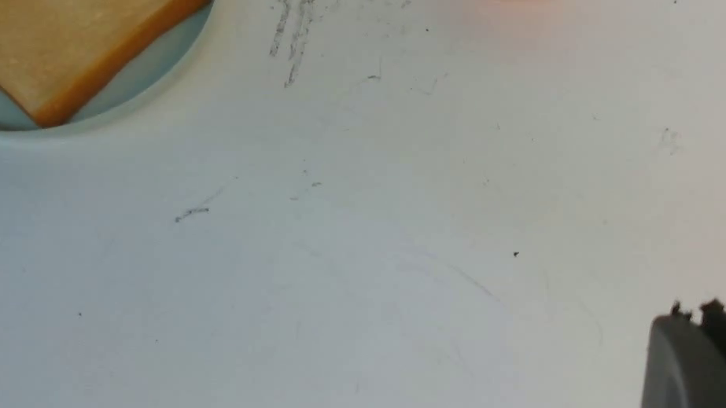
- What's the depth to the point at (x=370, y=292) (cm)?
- About 35.8 centimeters
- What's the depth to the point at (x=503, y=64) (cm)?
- About 40.6 centimeters
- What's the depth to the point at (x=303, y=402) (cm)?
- About 33.9 centimeters
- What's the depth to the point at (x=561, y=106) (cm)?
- About 39.3 centimeters
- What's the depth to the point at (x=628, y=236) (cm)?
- About 36.0 centimeters
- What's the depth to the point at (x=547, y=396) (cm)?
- About 33.2 centimeters
